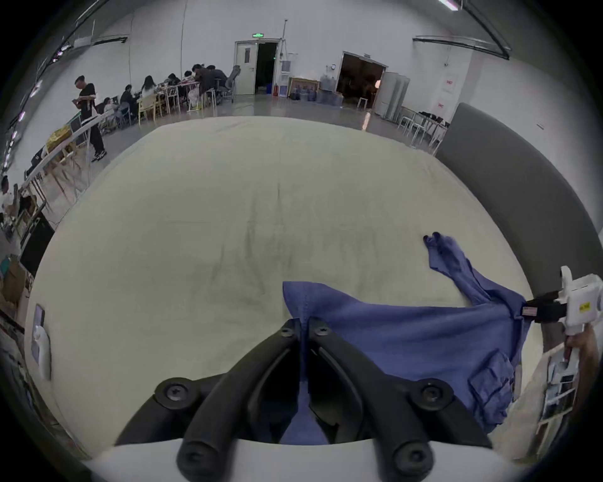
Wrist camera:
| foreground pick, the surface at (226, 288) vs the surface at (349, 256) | the surface at (226, 288) |
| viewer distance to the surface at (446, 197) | 0.58 m |
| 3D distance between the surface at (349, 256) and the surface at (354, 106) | 7.75 m |
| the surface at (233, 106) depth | 3.28 m |
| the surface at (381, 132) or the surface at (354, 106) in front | the surface at (381, 132) |
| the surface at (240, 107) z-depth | 3.24 m |
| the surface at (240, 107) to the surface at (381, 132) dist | 3.30 m |
